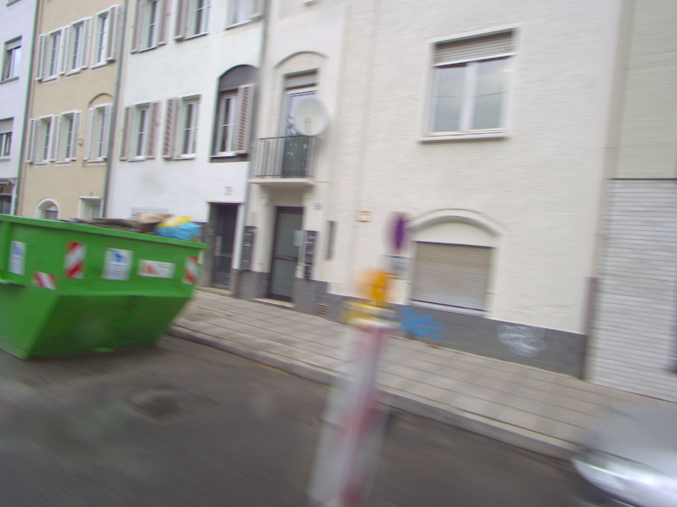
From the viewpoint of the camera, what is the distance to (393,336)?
24.0 feet

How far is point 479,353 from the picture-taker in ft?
22.0

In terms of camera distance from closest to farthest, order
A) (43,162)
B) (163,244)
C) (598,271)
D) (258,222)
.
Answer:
(163,244) → (598,271) → (258,222) → (43,162)

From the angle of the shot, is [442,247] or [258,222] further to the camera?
[258,222]

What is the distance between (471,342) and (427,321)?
0.83 meters

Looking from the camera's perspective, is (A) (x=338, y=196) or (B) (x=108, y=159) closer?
(A) (x=338, y=196)

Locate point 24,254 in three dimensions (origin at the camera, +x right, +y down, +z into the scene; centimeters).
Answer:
(-331, 1, 450)

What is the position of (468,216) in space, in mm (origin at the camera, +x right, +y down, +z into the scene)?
(2250, -620, 7196)

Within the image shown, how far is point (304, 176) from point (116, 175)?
310 inches

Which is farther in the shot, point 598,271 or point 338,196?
point 338,196

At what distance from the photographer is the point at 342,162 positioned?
8914mm

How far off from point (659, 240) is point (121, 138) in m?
14.1

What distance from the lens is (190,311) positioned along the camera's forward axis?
24.7ft

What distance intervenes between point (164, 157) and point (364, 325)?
799 cm

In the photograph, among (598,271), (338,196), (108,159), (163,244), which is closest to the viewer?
(163,244)

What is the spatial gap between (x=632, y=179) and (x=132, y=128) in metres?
13.2

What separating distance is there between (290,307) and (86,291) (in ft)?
16.6

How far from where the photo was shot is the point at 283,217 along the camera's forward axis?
1014 centimetres

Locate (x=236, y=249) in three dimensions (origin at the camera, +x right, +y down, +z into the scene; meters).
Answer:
(-2.49, -0.10, 10.29)

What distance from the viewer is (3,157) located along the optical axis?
1824cm

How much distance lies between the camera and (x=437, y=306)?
24.1 ft

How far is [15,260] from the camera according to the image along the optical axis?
464 centimetres

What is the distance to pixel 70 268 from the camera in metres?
4.26
